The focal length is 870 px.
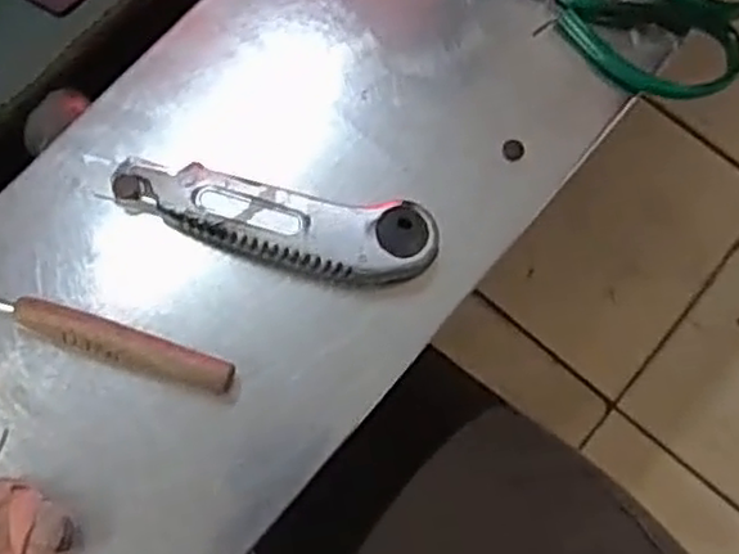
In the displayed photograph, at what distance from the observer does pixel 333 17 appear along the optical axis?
43.5 centimetres

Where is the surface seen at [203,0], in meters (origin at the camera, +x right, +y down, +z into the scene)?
(-0.086, -0.143, 0.434)

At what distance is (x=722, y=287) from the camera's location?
4.252ft

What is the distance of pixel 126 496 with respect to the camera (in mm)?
369

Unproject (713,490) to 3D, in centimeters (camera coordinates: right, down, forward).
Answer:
(46.1, 28.6, 125.9)

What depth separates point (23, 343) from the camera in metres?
0.37

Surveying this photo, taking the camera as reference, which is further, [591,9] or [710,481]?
[710,481]

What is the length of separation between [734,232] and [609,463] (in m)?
0.38

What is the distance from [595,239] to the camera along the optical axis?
4.224 ft

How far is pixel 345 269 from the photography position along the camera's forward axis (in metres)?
0.39

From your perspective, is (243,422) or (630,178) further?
(630,178)

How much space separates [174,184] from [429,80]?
138 mm

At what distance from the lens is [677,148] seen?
4.306 feet

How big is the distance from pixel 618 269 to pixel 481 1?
35.72 inches

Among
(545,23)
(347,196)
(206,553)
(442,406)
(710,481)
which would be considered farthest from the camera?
(710,481)

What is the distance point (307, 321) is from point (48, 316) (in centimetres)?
11.6

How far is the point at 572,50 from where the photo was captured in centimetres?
44.5

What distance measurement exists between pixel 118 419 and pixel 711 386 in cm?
108.2

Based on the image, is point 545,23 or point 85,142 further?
point 545,23

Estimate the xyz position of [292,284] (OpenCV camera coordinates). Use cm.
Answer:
(-3.6, 0.3, 40.2)

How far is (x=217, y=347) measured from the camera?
15.31 inches

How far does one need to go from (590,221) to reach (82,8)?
96.7cm

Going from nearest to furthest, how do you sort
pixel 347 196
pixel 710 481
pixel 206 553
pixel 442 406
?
pixel 206 553 → pixel 347 196 → pixel 442 406 → pixel 710 481
